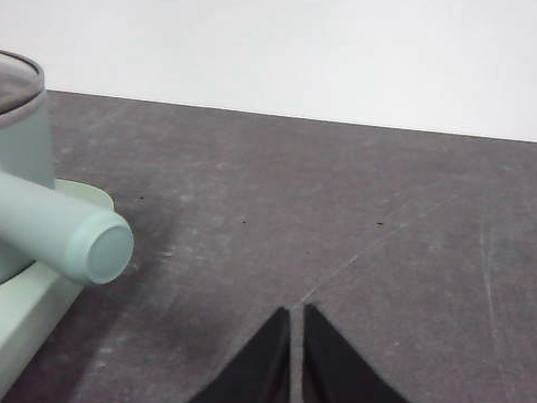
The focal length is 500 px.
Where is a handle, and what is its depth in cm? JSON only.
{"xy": [78, 237], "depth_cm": 19.2}
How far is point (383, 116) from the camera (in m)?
0.722
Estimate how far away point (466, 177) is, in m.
0.589
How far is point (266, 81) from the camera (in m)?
0.712
